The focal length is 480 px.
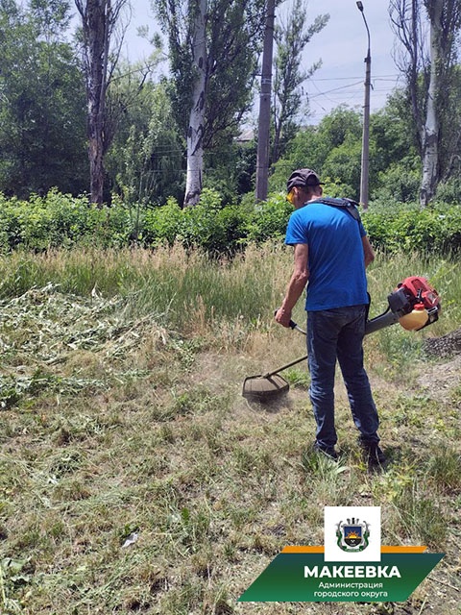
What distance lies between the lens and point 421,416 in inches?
151

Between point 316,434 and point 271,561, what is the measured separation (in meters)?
1.08

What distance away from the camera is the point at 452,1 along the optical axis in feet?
47.0

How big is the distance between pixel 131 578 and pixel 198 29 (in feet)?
38.6

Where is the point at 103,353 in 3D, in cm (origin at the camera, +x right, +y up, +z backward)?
(-133, -48, -502)

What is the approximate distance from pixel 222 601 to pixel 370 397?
1.58 metres

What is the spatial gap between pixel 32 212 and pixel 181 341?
526 centimetres

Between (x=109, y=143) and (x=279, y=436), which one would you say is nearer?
(x=279, y=436)

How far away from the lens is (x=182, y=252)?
21.8 feet

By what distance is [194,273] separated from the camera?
6207 mm

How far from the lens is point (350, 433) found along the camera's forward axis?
356 centimetres

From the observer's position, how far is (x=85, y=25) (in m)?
11.9

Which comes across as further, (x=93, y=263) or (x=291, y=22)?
(x=291, y=22)

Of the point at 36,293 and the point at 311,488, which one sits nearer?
the point at 311,488

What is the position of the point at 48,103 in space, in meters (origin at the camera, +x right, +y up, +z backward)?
(-9.64, 10.81, -25.53)

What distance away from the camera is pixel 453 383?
14.3 feet

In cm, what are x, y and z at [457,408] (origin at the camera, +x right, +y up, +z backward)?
(188, -84, -399)

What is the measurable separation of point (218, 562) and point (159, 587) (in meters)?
0.30

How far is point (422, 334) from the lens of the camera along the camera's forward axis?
5.46 meters

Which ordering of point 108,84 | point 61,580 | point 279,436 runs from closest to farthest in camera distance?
point 61,580
point 279,436
point 108,84

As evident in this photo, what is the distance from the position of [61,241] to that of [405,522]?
24.2ft

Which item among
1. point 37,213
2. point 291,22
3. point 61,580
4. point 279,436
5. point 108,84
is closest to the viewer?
point 61,580

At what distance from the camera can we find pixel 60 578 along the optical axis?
2.26m
